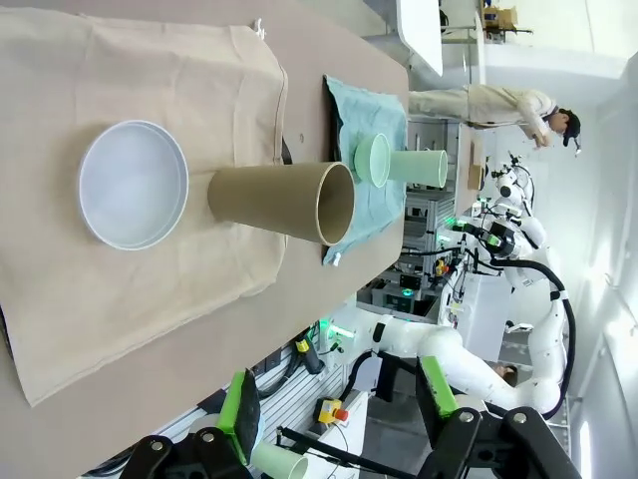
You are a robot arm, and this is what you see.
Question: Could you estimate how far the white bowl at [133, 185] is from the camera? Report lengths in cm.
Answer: 33.1cm

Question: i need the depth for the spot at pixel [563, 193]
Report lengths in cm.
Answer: 364.4cm

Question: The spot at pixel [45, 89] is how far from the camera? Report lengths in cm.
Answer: 23.9cm

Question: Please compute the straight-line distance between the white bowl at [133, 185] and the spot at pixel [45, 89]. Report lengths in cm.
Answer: 13.5cm

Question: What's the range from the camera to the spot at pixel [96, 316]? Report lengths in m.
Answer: 0.332m

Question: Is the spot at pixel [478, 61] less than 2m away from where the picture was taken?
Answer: nope

